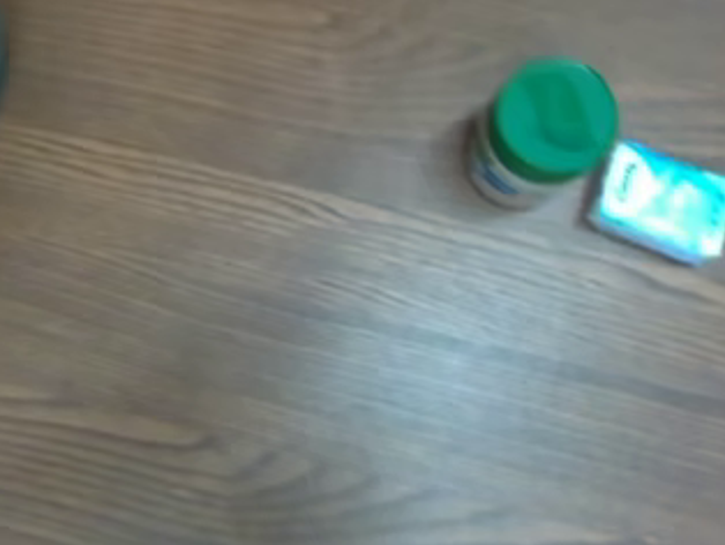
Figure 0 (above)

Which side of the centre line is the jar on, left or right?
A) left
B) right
B) right

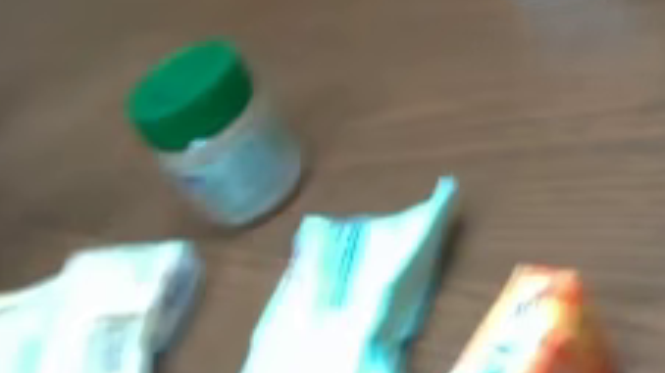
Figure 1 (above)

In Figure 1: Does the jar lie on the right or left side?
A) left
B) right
A) left

